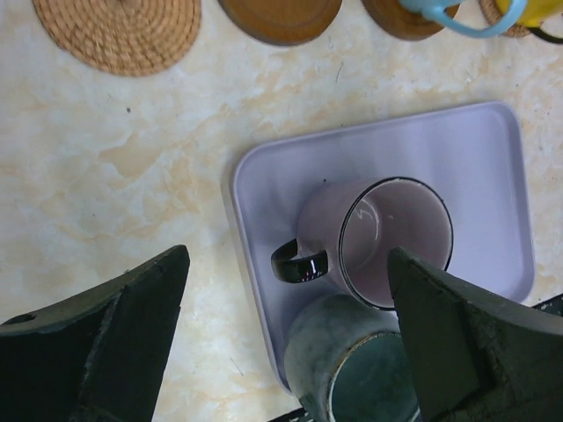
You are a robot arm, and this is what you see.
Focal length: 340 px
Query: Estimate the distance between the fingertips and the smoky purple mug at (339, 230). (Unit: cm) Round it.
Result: Approximately 7 cm
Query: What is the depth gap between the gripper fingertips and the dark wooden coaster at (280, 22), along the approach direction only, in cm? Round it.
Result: Approximately 20 cm
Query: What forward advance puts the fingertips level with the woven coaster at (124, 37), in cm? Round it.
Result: Approximately 16 cm
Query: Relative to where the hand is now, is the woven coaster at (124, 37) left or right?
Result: Left
